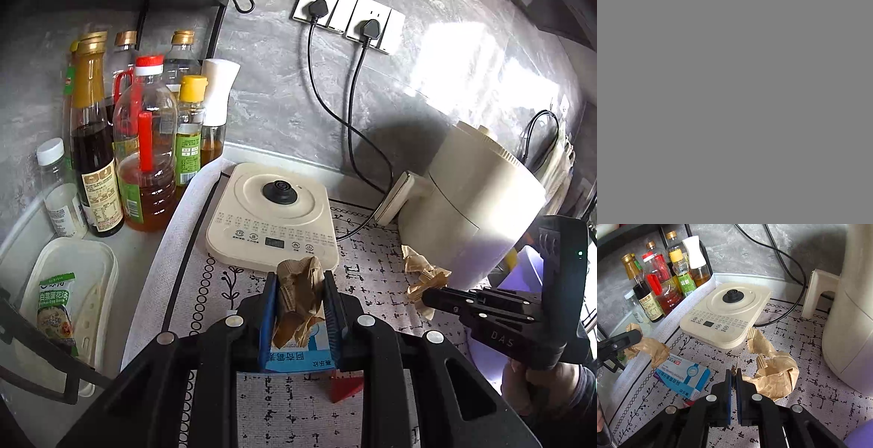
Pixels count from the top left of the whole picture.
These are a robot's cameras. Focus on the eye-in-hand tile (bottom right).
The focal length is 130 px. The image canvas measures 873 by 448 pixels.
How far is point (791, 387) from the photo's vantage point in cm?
12.3

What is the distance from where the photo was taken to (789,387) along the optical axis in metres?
0.12

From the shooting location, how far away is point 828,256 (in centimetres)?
20.6

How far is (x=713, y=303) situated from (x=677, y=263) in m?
0.16

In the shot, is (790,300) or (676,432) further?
(790,300)

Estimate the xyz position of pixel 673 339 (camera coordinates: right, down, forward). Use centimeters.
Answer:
(-15.8, 0.8, 31.2)

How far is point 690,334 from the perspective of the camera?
0.28 metres

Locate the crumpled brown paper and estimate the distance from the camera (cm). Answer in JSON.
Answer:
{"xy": [776, 380], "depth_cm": 12.6}

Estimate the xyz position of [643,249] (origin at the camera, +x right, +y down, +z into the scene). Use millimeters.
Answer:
(-340, -332, 323)

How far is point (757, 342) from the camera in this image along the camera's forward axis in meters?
0.15

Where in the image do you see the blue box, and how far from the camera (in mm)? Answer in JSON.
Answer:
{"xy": [682, 380], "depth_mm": 204}

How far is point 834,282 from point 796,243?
150 mm

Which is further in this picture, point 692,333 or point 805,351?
point 692,333

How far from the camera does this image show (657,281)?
11.26 inches

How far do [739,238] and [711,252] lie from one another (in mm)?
118

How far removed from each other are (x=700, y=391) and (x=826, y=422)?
0.719 ft

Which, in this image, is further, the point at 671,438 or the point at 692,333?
the point at 692,333

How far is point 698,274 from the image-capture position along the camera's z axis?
1.202 ft

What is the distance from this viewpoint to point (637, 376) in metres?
0.25
